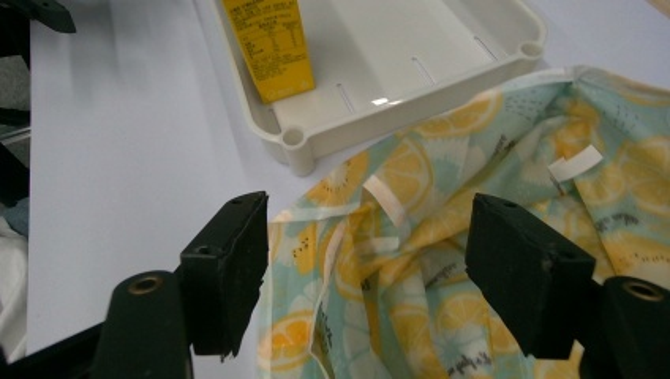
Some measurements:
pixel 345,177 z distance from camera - 191 millimeters.
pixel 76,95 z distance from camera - 287 millimeters.
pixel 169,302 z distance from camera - 60 millimeters.
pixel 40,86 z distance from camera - 294 millimeters.
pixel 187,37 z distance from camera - 310 millimeters.
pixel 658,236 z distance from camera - 172 millimeters.
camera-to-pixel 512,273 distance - 77 millimeters.
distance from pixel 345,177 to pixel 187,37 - 226 millimeters.
